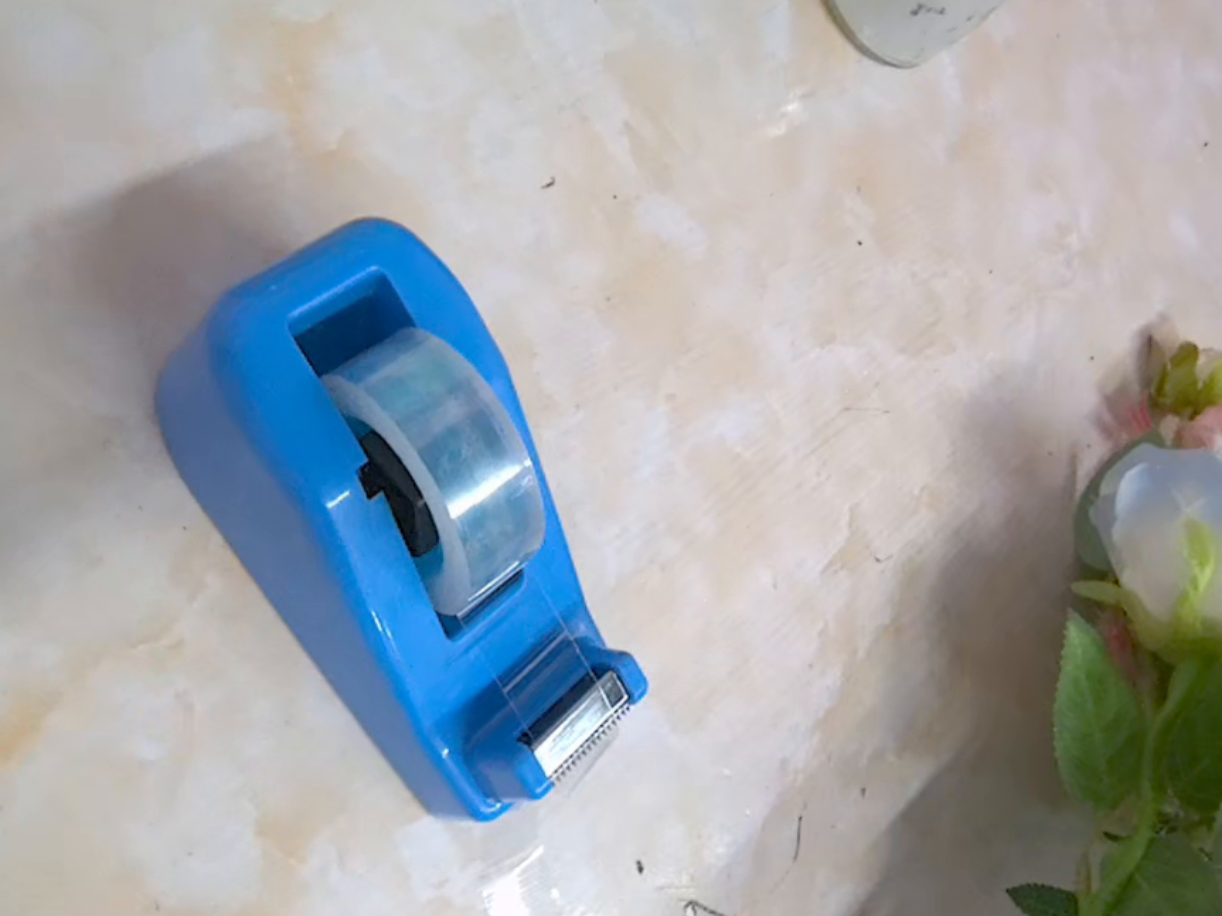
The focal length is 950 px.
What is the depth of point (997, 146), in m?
0.364
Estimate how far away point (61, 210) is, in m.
0.203
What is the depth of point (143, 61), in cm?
21.5
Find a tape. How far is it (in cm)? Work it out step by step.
Location: (408, 392)
Edges: (386, 338), (507, 579)
Size in the image = √((507 − 386)² + (579 − 338)²) = 270 px
True size ≈ 4.8 cm
Depth = focal length × true size ÷ size in the image = 950 × 4.8 ÷ 270 = 16.9 cm
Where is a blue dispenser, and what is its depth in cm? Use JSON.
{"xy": [483, 694], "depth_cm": 20.5}
